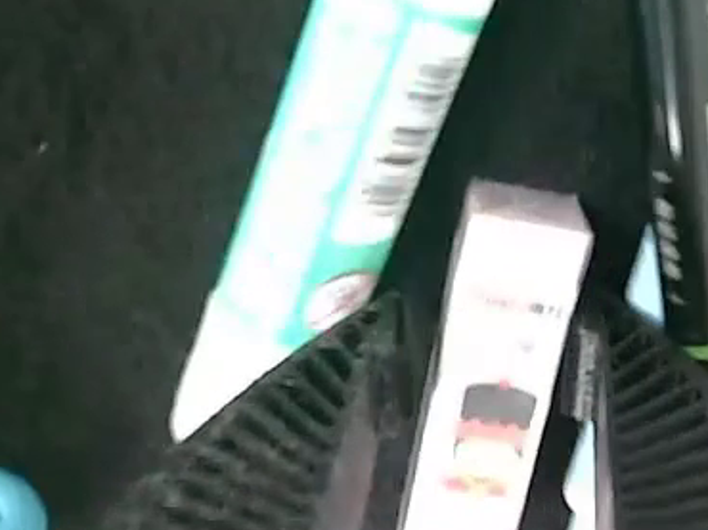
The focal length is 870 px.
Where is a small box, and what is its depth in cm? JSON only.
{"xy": [525, 240], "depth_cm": 10.8}
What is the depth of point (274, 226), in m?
0.112
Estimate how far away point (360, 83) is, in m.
0.103
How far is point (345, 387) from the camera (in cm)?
10.9
